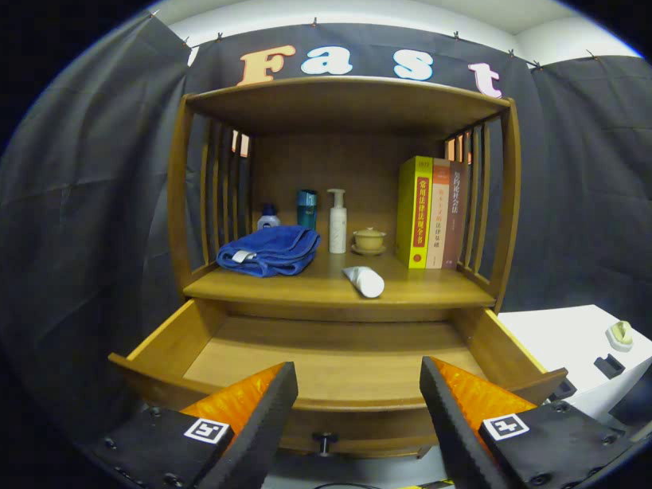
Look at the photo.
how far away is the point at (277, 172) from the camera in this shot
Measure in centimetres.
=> Maybe 68.9cm.
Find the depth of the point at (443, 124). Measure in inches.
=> Depth: 18.7in.
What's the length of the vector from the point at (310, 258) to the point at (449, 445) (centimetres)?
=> I'd say 49.5cm.
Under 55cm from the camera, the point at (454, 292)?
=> yes
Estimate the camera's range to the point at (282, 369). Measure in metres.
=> It's 0.129m away.
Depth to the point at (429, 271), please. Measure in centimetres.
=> 52.6cm, roughly.
